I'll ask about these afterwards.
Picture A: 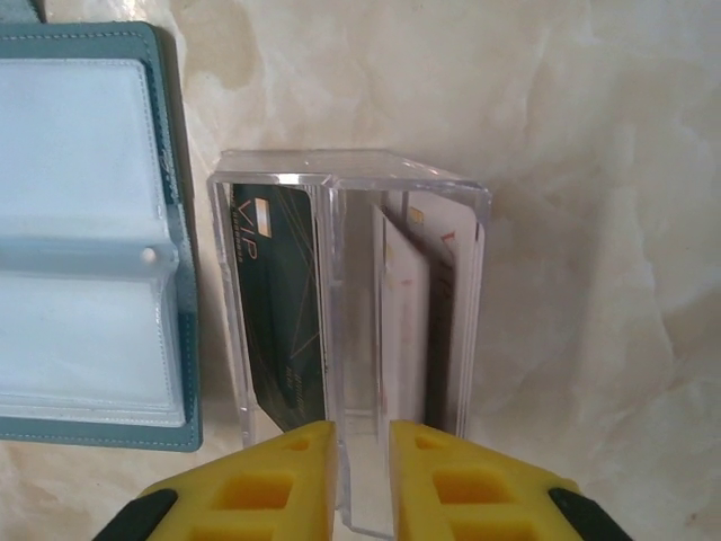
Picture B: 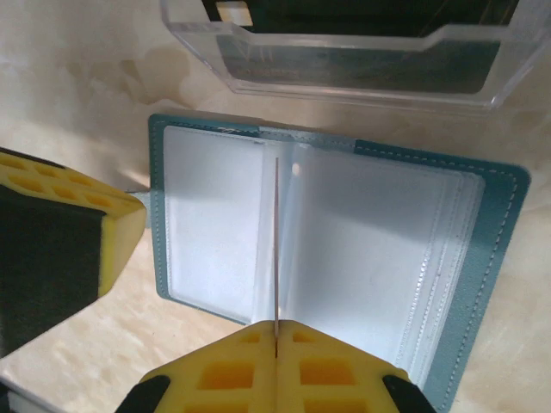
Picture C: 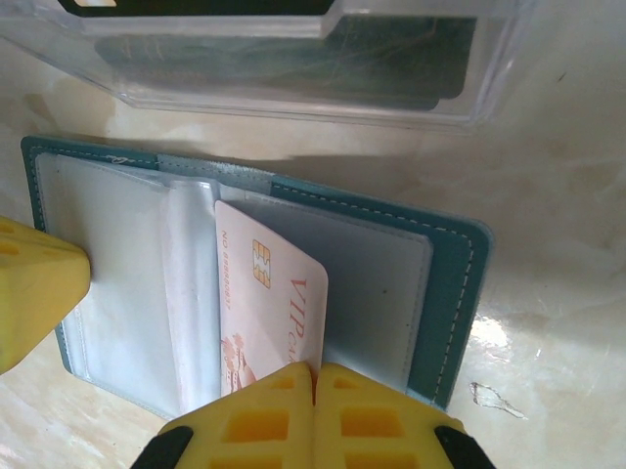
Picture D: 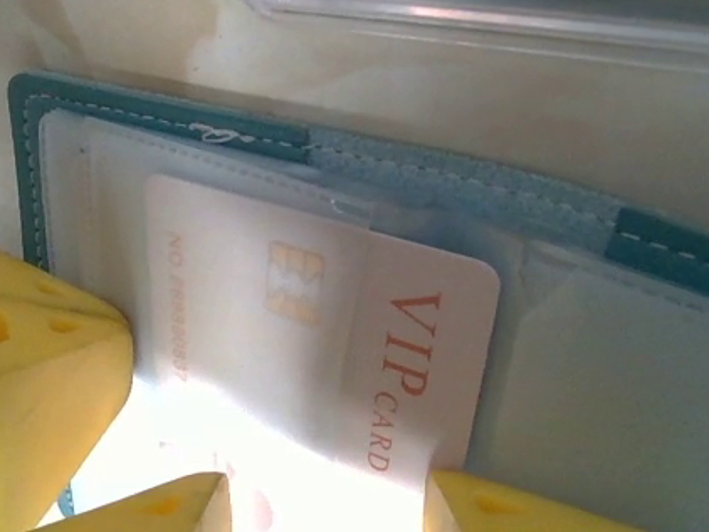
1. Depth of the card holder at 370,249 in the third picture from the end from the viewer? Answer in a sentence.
Measured from the camera, the card holder at 370,249 in the third picture from the end is 14.4 cm away.
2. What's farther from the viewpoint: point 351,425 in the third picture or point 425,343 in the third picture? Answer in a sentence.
In terms of distance to the camera, between point 351,425 in the third picture and point 425,343 in the third picture the larger belongs to point 425,343 in the third picture.
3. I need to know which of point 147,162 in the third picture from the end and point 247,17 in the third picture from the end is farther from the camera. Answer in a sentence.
As for point 147,162 in the third picture from the end and point 247,17 in the third picture from the end, the farther away is point 147,162 in the third picture from the end.
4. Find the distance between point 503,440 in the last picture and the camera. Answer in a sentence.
Point 503,440 in the last picture is at a depth of 9.0 cm.
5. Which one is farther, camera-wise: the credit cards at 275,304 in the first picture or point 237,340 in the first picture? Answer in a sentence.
Between the credit cards at 275,304 in the first picture and point 237,340 in the first picture, the one lying at greater depth is point 237,340 in the first picture.
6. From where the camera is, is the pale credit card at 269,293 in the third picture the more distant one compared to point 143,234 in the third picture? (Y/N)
N
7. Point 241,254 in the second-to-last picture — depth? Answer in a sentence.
Point 241,254 in the second-to-last picture lies at roughly 10.8 cm from the camera.
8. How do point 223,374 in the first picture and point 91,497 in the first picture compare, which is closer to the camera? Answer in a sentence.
Out of point 223,374 in the first picture and point 91,497 in the first picture, closest to the camera is point 223,374 in the first picture.
